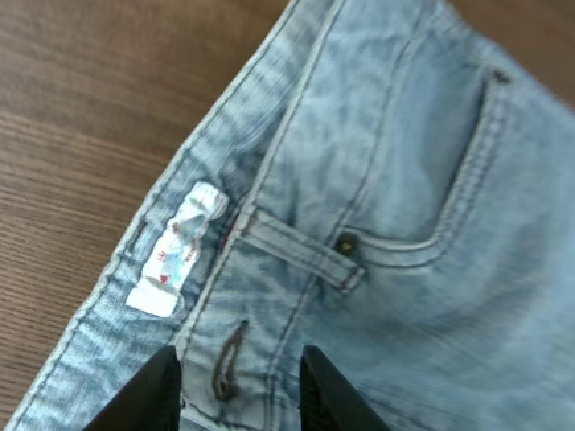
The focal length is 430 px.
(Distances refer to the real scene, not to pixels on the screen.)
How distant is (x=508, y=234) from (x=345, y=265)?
90 millimetres

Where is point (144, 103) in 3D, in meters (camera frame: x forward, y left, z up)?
(0.160, 0.055, 0.043)

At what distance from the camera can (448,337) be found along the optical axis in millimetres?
203

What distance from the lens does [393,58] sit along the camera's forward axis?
191 mm

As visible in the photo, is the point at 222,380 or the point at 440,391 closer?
the point at 222,380

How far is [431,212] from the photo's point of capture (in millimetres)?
200

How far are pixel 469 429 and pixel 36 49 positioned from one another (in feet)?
0.819

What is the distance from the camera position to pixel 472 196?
0.209 metres

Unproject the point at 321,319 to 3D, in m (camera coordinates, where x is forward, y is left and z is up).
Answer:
(0.181, -0.014, -0.043)

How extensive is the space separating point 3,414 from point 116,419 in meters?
0.121

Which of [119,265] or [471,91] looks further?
[471,91]

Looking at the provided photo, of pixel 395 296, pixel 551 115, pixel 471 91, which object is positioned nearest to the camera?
pixel 395 296

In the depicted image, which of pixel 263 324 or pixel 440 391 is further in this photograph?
pixel 440 391

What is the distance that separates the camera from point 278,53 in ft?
0.561

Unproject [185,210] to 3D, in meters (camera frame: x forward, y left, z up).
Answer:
(0.160, 0.039, 0.002)

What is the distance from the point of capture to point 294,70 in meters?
0.172

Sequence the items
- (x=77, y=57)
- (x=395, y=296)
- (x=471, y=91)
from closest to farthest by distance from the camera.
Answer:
1. (x=77, y=57)
2. (x=395, y=296)
3. (x=471, y=91)

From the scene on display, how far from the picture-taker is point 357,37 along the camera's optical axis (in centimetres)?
18.1

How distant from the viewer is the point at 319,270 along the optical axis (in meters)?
0.179

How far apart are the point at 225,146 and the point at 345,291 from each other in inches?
3.09

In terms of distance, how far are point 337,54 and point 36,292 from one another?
0.148 meters

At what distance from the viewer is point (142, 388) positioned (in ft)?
0.230

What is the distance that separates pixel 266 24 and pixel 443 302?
0.144 metres
